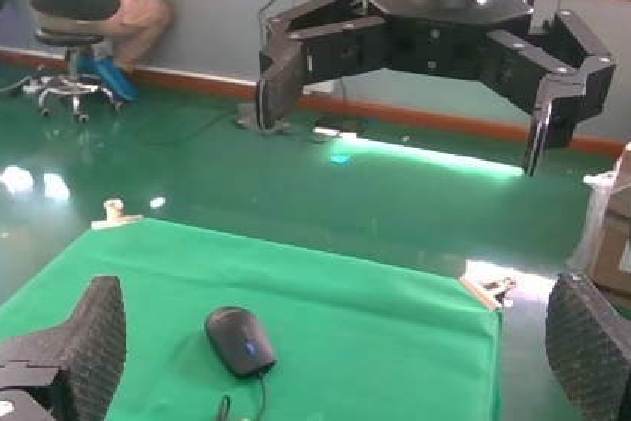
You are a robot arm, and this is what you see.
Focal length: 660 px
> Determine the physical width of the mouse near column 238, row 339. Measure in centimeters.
About 6.1 cm, judging by the image.
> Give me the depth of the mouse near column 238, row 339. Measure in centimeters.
Maybe 72.9 cm.
